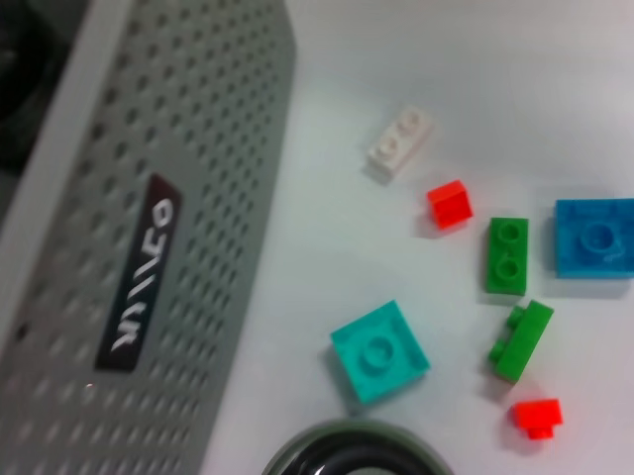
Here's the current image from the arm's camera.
Operator: How far does the camera sit from pixel column 377, row 235?
(A) 17 cm
(B) 28 cm
Robot: B
Operator: Between pixel column 166, row 290 and pixel column 79, row 282, which is at greater depth?
(A) pixel column 166, row 290
(B) pixel column 79, row 282
Robot: A
Operator: Give me the depth of pixel column 100, row 44.
(A) 14 cm
(B) 5 cm
(C) 8 cm
(D) 24 cm
Robot: A
Operator: Depth to pixel column 407, row 332, please.
(A) 25 cm
(B) 13 cm
Robot: A
Operator: Between pixel column 180, row 254 and pixel column 390, row 39, what's closest to the camera?
(A) pixel column 180, row 254
(B) pixel column 390, row 39
Robot: A
